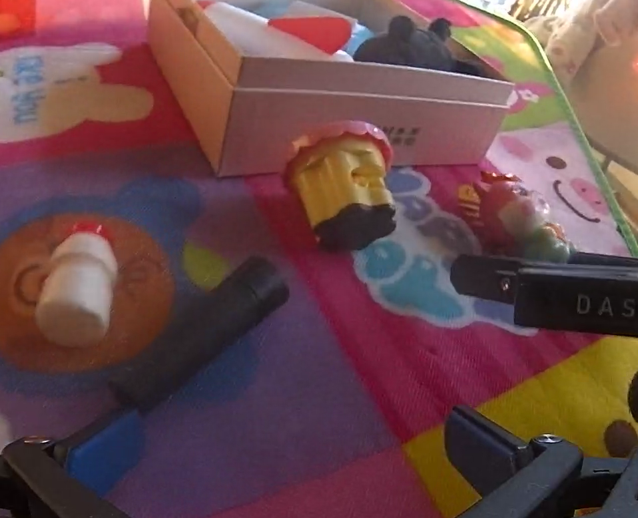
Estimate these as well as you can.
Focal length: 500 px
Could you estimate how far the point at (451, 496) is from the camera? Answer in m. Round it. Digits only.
0.16
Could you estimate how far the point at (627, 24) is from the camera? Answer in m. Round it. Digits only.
0.69
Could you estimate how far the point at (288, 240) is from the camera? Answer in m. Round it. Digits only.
0.23
